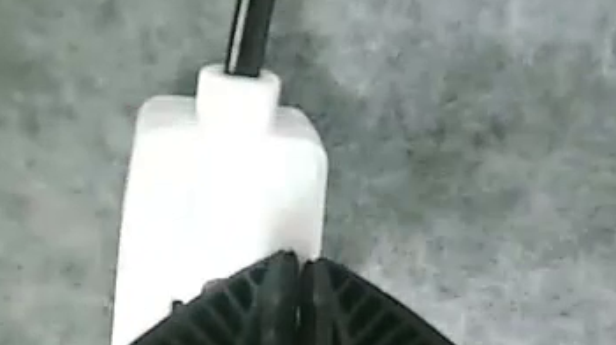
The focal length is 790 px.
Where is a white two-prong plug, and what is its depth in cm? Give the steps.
Location: (226, 178)
Edges: (124, 206), (322, 226)
Apparent size = √((322 - 124)² + (226 - 206)²) = 199 px
Actual size ≈ 3.0 cm
Depth = focal length × actual size / apparent size = 790 × 3.0 / 199 = 11.9 cm
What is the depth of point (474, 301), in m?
0.14
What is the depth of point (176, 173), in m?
0.12
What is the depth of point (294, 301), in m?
0.12
